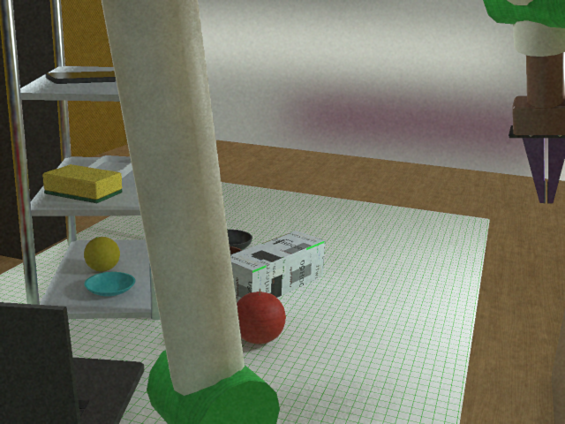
1. What's the distance to the bowl near x=109, y=283 from the camera position (centimetres)?
114 centimetres.
2. Please determine how far apart pixel x=534, y=11 and the sponge near x=82, y=183 are. Measure in centimetres.
68 centimetres.
3. At what distance from the camera does the phone near x=81, y=77 appear (centimetres)?
103 centimetres.
4. When you look at this picture and think about how far things are from the camera, which would you say is nearer, the sponge near x=82, y=183 or pixel x=174, y=170?
Pixel x=174, y=170.
5. How much distance separates the camera from the box near x=278, y=265 (centimetres)?
112 centimetres.
6. Could you estimate how much farther pixel x=538, y=367 is from the camera than pixel x=244, y=302 (centimetres)?
153 centimetres.
7. Please tell me whether pixel x=534, y=11 or pixel x=117, y=251 is farther from the camera.
Pixel x=117, y=251.
8. Which is farther away in this picture, pixel x=75, y=390 or pixel x=249, y=254?
Pixel x=249, y=254.
